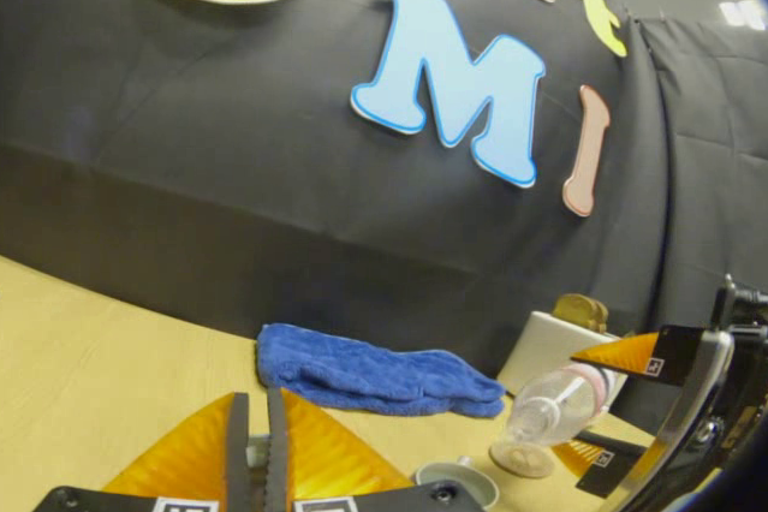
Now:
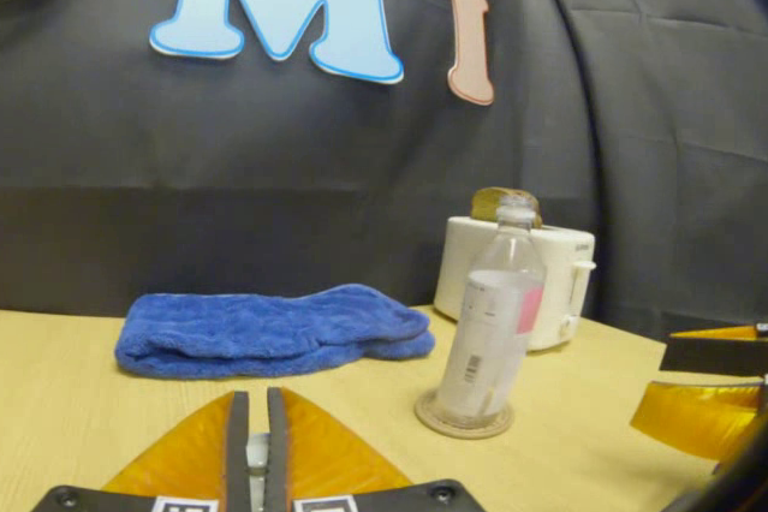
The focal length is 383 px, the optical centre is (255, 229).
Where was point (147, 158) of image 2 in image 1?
[320, 203]
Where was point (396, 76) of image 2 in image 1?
[529, 181]
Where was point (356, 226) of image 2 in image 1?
[462, 301]
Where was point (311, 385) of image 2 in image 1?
[412, 425]
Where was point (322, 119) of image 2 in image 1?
[465, 206]
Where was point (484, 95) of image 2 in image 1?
[586, 208]
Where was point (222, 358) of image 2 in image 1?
[356, 393]
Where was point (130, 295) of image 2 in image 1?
[256, 319]
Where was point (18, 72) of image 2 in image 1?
[218, 87]
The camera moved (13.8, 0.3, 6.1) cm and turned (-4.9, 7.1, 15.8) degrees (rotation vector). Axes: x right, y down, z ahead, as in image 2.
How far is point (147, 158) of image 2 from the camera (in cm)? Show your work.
Same point in image 1: (320, 203)
Lens distortion: too large to triangulate
Depth by eye: about 45.3 cm
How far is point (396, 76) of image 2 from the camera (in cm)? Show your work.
Same point in image 1: (529, 181)
Lens distortion: too large to triangulate
Depth by eye: about 51.6 cm
